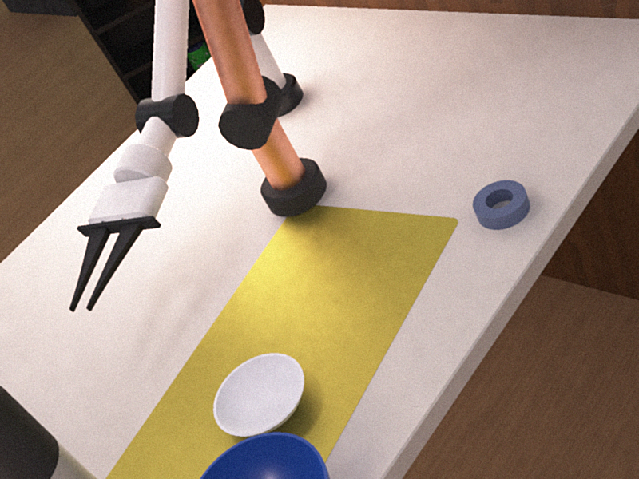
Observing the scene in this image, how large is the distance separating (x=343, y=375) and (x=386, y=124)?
1.421 feet

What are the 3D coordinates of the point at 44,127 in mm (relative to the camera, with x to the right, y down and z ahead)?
(-971, -396, 3209)

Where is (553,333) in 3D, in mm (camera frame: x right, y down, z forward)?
(436, 175, 1692)

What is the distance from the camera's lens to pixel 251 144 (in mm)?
1132

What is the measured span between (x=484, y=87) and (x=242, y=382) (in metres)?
0.533

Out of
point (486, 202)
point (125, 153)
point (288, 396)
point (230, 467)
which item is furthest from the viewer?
point (125, 153)

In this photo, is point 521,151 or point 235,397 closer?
point 235,397

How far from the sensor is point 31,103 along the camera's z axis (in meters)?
3.402

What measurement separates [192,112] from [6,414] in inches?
20.89

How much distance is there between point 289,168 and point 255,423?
1.168 feet

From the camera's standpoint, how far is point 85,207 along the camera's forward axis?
1439mm

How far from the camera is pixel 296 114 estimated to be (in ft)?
4.536

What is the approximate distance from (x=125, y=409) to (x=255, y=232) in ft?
0.956

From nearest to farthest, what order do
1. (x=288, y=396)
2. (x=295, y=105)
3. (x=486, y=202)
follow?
(x=288, y=396) < (x=486, y=202) < (x=295, y=105)

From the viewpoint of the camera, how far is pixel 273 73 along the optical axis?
1.366 metres

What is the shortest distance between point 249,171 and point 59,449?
23.11 inches

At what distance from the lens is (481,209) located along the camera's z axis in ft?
3.414

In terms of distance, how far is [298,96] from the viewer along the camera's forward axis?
1.392 metres

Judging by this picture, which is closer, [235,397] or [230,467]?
[230,467]

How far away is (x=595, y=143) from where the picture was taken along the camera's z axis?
107.1 centimetres

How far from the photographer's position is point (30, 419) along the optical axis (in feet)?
2.655

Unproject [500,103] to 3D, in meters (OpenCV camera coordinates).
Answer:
(0.239, -0.180, 1.199)

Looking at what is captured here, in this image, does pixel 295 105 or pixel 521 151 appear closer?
pixel 521 151
